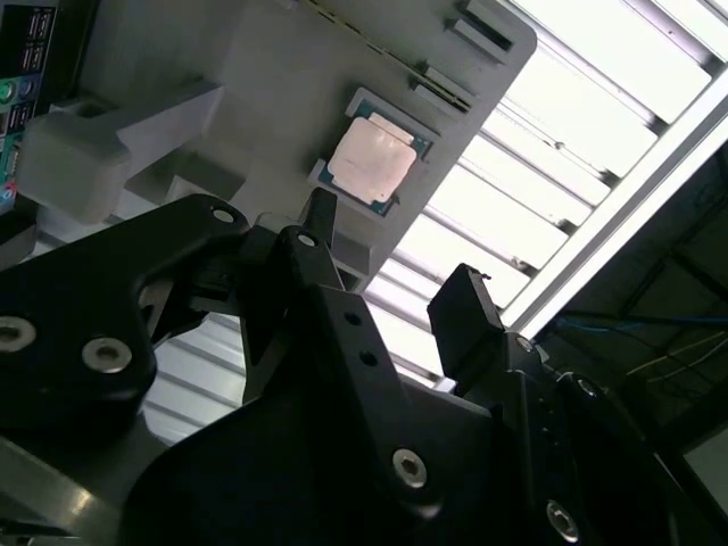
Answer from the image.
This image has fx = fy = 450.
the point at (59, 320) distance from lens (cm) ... 6.3
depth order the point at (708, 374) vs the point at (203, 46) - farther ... point at (708, 374)
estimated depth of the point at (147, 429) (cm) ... 6.4
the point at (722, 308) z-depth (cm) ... 128.0
